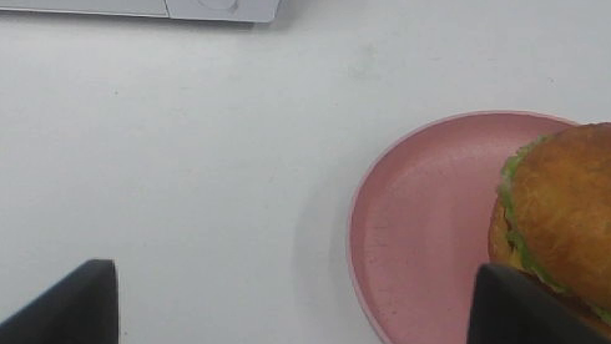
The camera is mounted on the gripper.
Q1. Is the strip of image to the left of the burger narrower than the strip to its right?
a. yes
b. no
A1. b.

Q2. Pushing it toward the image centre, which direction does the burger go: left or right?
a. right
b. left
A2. b.

